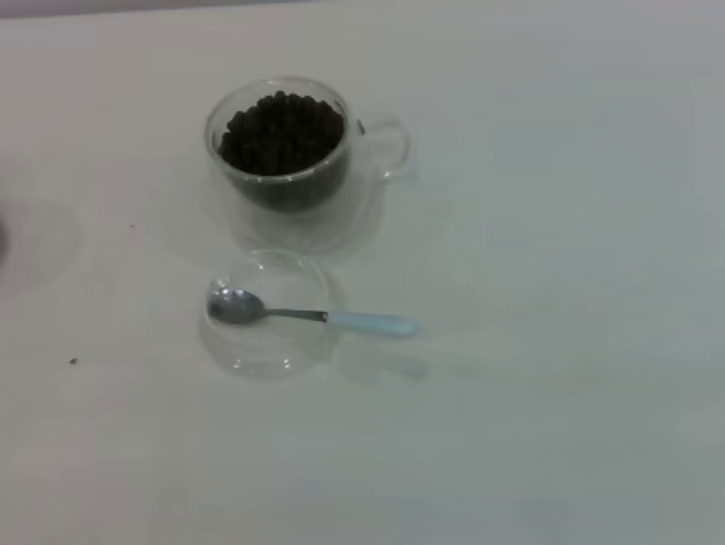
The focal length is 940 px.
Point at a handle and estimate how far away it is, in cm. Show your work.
Position in the image: (381, 324)
Endpoints: (328, 318), (419, 330)
Span in pixels = √((419 - 328)² + (330 - 318)²) = 92 px
Actual span ≈ 5.5 cm
Distance from the camera = focal length · actual span / span in pixels = 940 · 5.5 / 92 = 56.2 cm
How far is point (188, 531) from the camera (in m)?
0.50
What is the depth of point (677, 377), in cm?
54.1
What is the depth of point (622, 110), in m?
0.66
